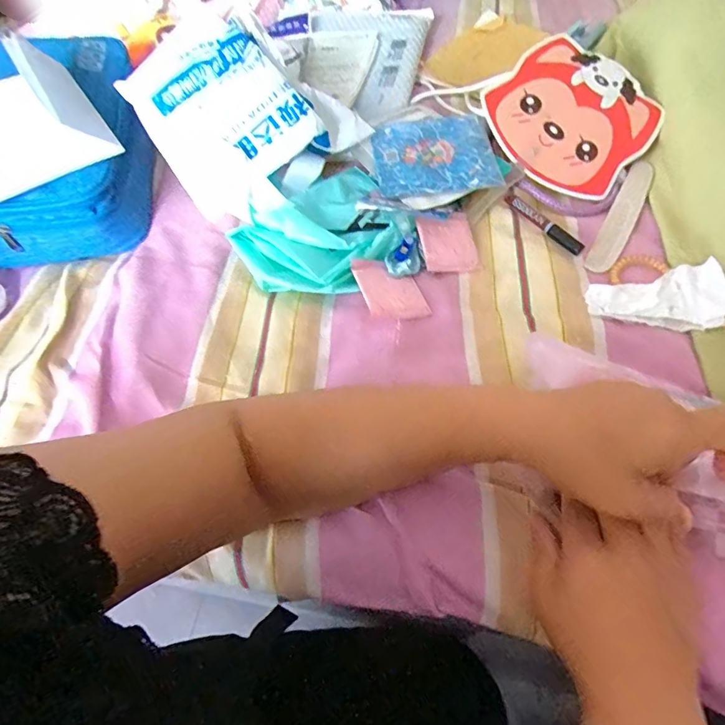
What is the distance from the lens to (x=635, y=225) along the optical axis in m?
0.460

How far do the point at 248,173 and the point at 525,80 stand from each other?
31.3cm

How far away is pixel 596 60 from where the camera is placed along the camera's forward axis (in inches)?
19.81

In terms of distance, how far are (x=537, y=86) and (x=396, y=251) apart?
0.252 meters

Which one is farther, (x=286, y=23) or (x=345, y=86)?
(x=286, y=23)

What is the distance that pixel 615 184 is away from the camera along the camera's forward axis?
19.03 inches

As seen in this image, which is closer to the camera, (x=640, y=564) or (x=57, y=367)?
(x=640, y=564)

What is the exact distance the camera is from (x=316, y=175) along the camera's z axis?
47.6 centimetres

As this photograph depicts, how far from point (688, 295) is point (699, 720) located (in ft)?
1.013

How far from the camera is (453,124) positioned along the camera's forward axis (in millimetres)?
511

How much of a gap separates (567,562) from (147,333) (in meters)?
0.382

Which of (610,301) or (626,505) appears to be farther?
(610,301)

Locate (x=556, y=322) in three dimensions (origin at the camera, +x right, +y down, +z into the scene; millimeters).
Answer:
(168, -35, 401)

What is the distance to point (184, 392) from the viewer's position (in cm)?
39.7

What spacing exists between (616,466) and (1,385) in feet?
1.657

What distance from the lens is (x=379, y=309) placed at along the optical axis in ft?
1.325

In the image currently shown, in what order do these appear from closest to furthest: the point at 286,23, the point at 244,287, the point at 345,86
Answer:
the point at 244,287 < the point at 345,86 < the point at 286,23

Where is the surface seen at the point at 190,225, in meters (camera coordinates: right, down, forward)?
(-0.185, -0.147, 0.498)

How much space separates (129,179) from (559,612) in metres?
0.543

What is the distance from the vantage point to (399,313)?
1.330ft

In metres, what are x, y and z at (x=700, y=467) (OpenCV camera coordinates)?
(0.201, 0.063, 0.277)

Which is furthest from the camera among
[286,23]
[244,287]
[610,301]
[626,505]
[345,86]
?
[286,23]

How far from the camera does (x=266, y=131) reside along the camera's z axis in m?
0.438
